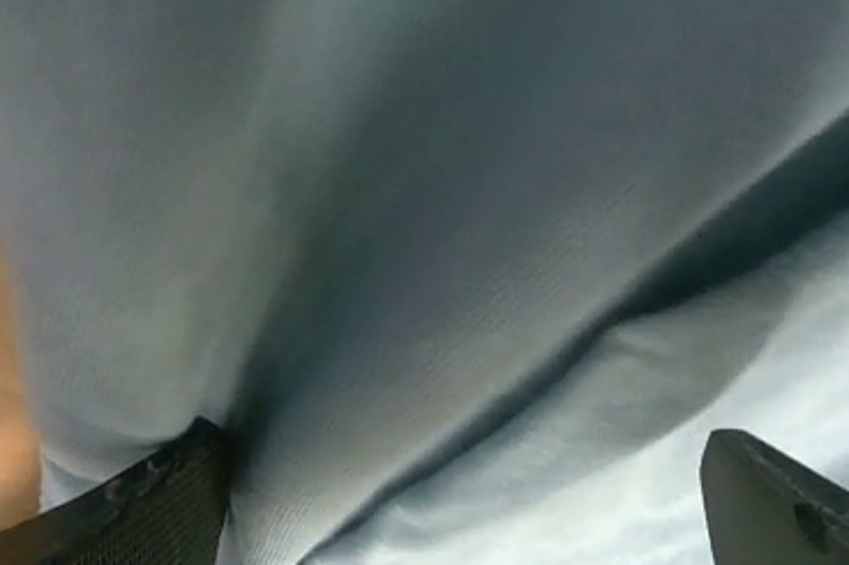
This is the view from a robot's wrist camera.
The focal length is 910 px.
gap fingertips the cloth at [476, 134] - 67 mm
